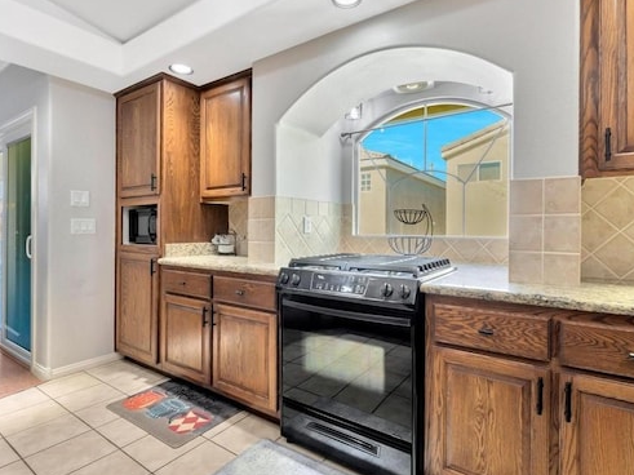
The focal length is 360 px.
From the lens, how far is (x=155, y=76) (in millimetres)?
2809

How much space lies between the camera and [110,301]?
10.4ft

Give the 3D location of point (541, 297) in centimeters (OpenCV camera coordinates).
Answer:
(80, 21, 122)

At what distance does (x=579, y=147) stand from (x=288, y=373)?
68.9 inches

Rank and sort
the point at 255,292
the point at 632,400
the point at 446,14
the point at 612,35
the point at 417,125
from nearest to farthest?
1. the point at 632,400
2. the point at 612,35
3. the point at 446,14
4. the point at 255,292
5. the point at 417,125

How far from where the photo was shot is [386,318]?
5.08ft

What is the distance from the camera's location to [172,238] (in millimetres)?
2875

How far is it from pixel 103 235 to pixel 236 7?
7.17 ft

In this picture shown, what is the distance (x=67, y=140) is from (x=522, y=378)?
341cm

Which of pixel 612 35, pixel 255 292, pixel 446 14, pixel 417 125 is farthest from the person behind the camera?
pixel 417 125

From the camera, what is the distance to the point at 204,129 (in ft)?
9.73

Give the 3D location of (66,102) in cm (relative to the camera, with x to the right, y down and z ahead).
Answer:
(-194, -105, 290)

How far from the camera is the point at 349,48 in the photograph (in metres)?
2.04

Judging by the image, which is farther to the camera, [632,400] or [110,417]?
[110,417]

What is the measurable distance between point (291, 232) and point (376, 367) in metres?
1.18

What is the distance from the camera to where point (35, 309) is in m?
2.95

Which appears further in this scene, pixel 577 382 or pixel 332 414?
pixel 332 414

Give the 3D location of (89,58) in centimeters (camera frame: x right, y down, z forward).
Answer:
(-155, -123, 255)

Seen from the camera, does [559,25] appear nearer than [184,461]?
Yes

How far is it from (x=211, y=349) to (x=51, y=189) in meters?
1.79

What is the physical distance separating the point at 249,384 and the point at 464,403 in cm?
127

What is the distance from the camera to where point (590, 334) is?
1.14 meters

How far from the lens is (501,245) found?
2.18 metres
